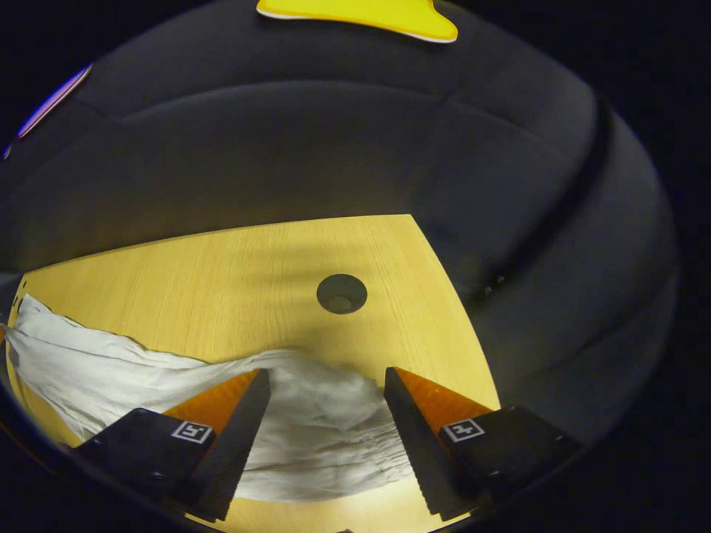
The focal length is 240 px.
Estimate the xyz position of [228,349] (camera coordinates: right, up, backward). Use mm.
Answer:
(-139, -106, -222)

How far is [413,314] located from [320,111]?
28.6cm

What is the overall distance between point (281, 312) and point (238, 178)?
7.76 inches

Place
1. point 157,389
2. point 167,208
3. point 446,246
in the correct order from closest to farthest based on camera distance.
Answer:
point 157,389
point 167,208
point 446,246

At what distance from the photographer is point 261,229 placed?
370 millimetres

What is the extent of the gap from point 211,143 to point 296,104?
10.4cm

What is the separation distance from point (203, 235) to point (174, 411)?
0.37 metres

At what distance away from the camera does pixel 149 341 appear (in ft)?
0.66

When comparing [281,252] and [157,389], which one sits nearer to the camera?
[157,389]

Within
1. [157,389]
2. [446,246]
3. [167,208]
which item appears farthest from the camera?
[446,246]

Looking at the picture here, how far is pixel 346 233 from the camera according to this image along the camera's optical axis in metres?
0.39

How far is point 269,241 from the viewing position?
355 millimetres

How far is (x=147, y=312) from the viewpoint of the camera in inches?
9.08

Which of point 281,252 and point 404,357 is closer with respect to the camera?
point 404,357

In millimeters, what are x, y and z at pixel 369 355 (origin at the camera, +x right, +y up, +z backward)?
(18, -111, -244)

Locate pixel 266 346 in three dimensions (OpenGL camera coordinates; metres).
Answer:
(-0.095, -0.101, -0.234)

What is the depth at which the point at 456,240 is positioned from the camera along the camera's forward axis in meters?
0.40

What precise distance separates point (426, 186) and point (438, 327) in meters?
0.22

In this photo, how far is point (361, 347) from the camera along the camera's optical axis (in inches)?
9.87

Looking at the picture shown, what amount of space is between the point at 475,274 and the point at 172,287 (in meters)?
0.54

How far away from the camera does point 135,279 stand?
267 millimetres

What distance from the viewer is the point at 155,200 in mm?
232
